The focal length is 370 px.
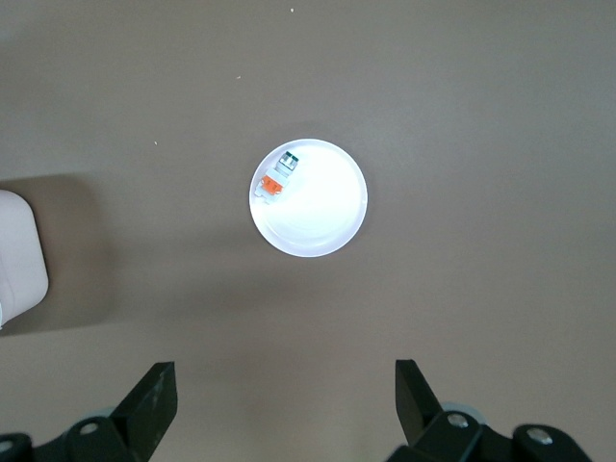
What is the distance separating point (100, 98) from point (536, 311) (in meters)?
0.79

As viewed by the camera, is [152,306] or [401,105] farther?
[152,306]

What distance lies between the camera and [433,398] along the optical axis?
11.9cm

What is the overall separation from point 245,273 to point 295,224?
117 millimetres

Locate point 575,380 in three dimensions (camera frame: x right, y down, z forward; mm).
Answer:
(457, 256, 636)

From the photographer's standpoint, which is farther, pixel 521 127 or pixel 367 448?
pixel 367 448

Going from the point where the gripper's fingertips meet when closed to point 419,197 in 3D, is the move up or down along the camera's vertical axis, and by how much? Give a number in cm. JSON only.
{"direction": "up", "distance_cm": 11.5}

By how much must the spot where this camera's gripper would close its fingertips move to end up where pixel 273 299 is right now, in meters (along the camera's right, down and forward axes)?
(-0.050, 0.053, 0.459)

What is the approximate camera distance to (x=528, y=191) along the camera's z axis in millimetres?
591

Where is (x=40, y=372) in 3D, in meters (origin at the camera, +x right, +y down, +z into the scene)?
(-0.472, 0.244, 0.646)

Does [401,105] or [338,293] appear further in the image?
[338,293]

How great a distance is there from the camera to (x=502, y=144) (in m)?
0.58

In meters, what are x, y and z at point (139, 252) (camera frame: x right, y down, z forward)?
(-0.283, 0.033, 0.613)

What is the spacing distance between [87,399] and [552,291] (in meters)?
0.82

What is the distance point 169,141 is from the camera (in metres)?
0.59

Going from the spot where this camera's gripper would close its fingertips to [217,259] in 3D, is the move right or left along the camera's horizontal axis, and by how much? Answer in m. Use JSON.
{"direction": "left", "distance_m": 0.143}

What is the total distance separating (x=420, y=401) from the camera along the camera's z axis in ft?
0.38

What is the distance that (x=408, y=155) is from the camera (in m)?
0.59

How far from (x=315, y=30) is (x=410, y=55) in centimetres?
15.0

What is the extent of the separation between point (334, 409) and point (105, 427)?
24.04 inches

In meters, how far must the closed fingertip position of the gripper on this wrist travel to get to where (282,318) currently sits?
0.47

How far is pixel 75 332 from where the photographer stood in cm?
63.5

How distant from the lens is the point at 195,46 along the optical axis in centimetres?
56.7

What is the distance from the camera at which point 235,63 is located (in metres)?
0.57

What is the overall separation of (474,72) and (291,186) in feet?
1.09
